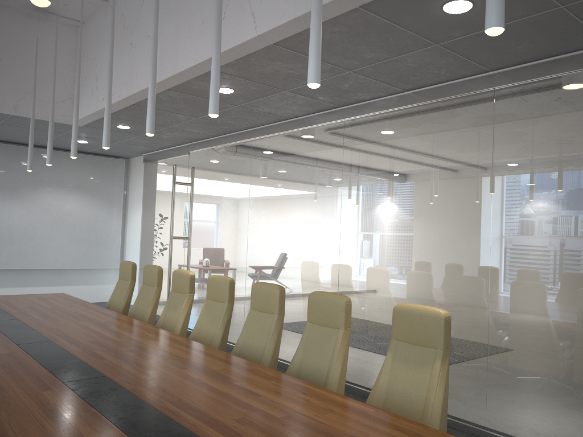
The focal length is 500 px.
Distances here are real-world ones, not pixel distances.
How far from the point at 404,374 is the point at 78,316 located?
3628mm

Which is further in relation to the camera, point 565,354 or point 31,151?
point 31,151

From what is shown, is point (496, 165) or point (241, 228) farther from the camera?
point (241, 228)

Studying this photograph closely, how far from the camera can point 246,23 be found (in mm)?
4327

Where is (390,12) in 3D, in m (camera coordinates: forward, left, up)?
(3.70, -0.72, 1.51)

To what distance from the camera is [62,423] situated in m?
2.42

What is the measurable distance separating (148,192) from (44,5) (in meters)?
9.16

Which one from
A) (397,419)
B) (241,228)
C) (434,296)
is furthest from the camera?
(241,228)

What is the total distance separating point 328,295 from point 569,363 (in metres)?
2.14

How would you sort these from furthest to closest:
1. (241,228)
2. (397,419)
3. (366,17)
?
(241,228), (366,17), (397,419)

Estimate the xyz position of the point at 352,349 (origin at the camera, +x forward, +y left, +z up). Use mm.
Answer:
(6084, -738, -1575)

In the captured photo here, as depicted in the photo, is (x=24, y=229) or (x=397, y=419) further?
(x=24, y=229)

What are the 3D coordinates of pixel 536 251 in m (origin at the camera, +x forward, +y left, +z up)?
(4.49, -2.18, -0.29)

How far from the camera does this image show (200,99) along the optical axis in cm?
629

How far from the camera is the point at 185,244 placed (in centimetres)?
936

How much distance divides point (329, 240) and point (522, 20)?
3.48 metres

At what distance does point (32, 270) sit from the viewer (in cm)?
1046

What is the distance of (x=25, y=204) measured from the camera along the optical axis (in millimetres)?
10195

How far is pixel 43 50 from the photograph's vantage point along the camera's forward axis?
7.64 m

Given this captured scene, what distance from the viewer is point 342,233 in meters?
6.32

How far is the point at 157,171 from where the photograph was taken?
10434 millimetres

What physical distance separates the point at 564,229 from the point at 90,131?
24.2 ft

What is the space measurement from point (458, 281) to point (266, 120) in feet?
12.0
